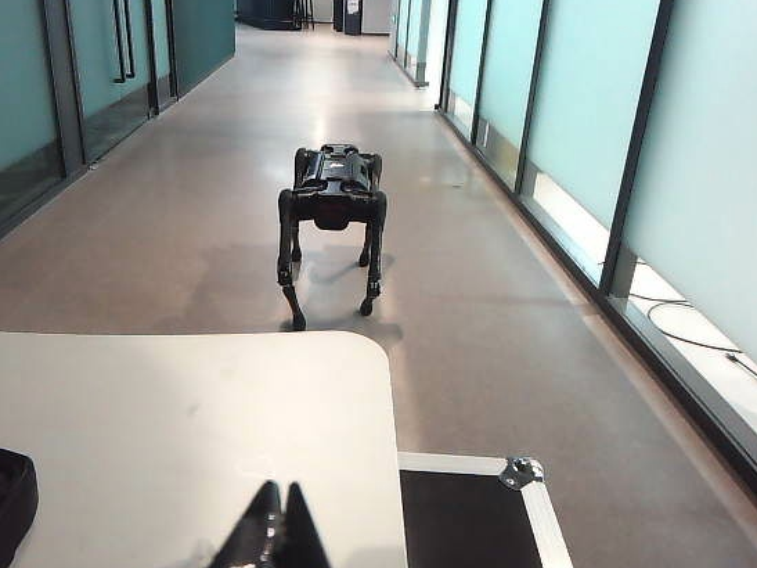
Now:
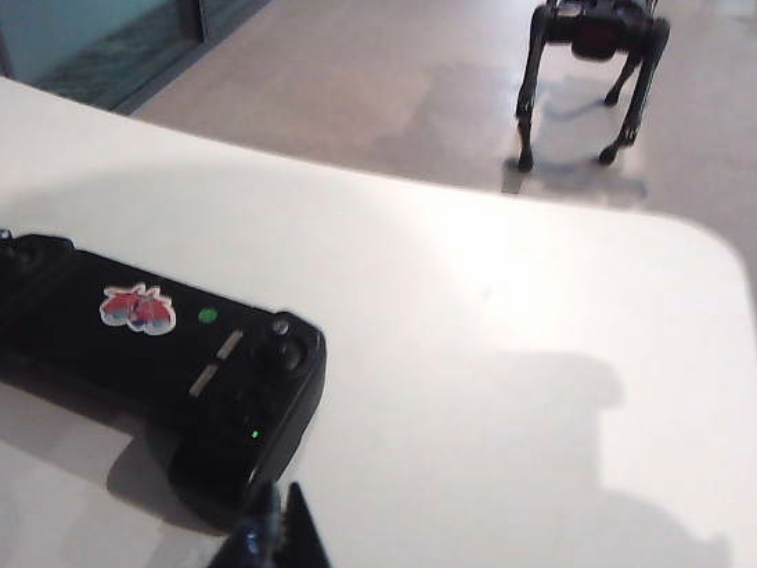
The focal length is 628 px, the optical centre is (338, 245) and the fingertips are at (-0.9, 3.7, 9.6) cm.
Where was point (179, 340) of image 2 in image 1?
out of view
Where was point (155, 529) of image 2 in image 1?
out of view
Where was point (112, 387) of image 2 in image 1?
out of view
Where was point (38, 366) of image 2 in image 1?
out of view
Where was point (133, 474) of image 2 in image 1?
out of view
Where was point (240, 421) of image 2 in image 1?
out of view
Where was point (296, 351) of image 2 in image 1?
[6, 478]
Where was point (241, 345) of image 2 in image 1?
out of view
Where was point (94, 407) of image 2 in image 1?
out of view
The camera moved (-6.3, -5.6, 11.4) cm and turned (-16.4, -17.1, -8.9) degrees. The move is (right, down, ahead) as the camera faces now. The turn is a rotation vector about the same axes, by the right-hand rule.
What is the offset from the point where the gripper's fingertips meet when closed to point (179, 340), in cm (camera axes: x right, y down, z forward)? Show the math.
Match in image 1: out of view, so can't triangulate
Estimated depth ~ 33.2 cm
Right of the camera = (x - centre x) * depth / focal length = (179 - 338) * 33.2 / 628 = -8.4 cm
Down from the camera = (y - centre y) * depth / focal length = (340 - 245) * 33.2 / 628 = 5.0 cm
From the fingertips = (right, down, depth) - fingertips = (-8.4, 5.0, 33.2) - (-0.9, 3.7, 9.6) = (-7.5, 1.3, 23.6) cm
Between the fingers? no
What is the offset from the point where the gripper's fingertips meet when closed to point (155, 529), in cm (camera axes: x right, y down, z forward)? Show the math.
Match in image 1: out of view, so can't triangulate
Estimated depth ~ 28.3 cm
Right of the camera = (x - centre x) * depth / focal length = (155 - 338) * 28.3 / 628 = -8.2 cm
Down from the camera = (y - centre y) * depth / focal length = (529 - 245) * 28.3 / 628 = 12.8 cm
From the fingertips = (right, down, depth) - fingertips = (-8.2, 12.8, 28.3) - (-0.9, 3.7, 9.6) = (-7.3, 9.1, 18.7) cm
Between the fingers? no
